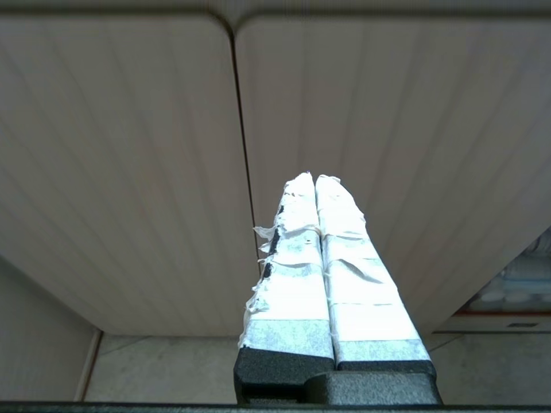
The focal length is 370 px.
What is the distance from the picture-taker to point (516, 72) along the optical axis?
309mm

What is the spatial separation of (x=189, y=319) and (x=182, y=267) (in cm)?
28.3

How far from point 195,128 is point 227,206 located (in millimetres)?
138

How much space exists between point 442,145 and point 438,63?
0.10 metres

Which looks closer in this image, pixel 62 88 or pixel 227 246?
pixel 62 88

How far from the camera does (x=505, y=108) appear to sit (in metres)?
0.34

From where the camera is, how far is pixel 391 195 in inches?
18.02

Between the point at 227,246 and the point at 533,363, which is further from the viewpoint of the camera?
the point at 533,363

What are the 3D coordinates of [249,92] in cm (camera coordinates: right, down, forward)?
(-2.3, -10.1, 33.2)

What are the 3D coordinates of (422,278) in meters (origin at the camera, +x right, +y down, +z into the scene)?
(0.262, 0.129, 0.657)

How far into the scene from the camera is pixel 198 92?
0.33m

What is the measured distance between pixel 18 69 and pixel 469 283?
0.72 m

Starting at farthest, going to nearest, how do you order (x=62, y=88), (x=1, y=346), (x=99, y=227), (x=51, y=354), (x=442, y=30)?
(x=51, y=354)
(x=1, y=346)
(x=99, y=227)
(x=62, y=88)
(x=442, y=30)

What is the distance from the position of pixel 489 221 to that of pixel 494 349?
0.67 metres

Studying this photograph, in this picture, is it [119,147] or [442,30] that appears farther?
[119,147]

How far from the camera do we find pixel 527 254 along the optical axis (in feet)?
2.70

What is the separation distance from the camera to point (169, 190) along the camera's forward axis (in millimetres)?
454

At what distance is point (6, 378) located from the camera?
0.69m

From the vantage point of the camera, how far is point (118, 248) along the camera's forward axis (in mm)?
586

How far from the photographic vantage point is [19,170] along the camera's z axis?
0.43 m

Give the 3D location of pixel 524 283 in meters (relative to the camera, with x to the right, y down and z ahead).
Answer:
(0.549, 0.170, 0.800)

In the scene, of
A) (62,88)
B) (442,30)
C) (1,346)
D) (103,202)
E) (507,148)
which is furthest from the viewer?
(1,346)

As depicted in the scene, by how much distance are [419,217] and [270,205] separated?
0.20 m
